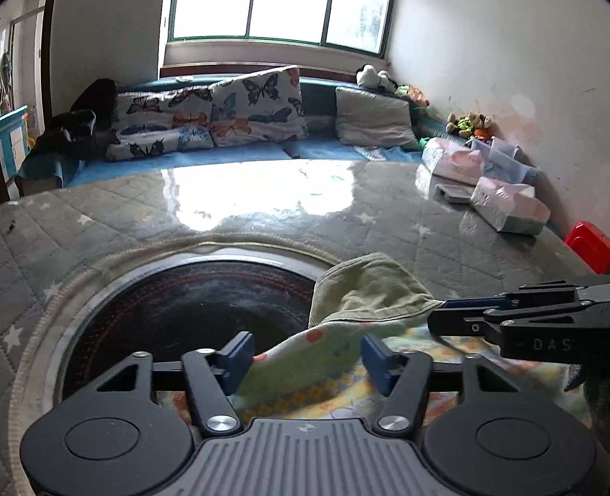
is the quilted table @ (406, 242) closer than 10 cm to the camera No.
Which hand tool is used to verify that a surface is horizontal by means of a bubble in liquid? A spirit level
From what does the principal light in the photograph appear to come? Daylight from the window
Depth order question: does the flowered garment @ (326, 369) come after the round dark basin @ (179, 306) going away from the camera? No.
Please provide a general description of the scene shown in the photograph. A black gripper is positioned before a table with a grey quilted covering, on which a colourful patterned cloth lies near a dark circular area. Several soft packages rest toward the far right of the table. Behind it are a blue seat with cushions and a window.
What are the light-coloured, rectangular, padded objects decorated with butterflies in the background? They are cushions with a butterfly print.
